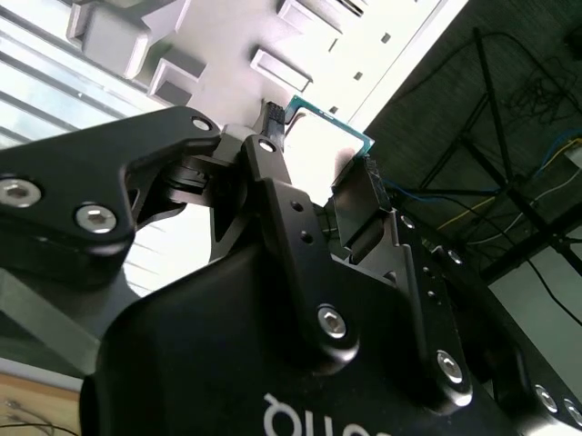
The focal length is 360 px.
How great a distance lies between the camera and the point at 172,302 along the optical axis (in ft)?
0.208

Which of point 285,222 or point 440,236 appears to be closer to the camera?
point 285,222

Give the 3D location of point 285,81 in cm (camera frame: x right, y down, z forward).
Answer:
(-0.3, -12.4, 33.0)

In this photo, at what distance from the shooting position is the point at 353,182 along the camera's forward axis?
153mm

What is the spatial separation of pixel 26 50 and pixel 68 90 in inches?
1.73

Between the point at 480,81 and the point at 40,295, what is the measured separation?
4.520ft

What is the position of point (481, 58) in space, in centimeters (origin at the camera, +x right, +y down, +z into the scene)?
(57.9, -47.7, 107.3)

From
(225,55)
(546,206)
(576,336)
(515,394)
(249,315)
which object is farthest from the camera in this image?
(546,206)

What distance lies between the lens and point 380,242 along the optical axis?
12.0 centimetres

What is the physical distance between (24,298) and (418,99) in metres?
1.308

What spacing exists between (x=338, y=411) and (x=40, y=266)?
5.7cm

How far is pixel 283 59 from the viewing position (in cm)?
32.5

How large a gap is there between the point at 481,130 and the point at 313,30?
45.63 inches

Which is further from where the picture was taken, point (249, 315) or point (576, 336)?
point (576, 336)

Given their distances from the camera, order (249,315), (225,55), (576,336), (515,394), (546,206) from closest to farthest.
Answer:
(249,315), (515,394), (225,55), (576,336), (546,206)

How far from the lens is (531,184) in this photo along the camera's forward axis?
4.604 ft

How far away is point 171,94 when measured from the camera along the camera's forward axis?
32.5 cm

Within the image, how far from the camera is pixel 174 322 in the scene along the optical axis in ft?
0.198

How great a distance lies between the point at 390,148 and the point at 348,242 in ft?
4.101

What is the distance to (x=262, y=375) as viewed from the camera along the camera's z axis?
0.200ft

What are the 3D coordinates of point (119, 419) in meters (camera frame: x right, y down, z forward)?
(-0.023, 0.027, 0.048)

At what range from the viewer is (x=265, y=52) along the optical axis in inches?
12.49

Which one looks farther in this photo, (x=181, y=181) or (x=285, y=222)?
(x=181, y=181)
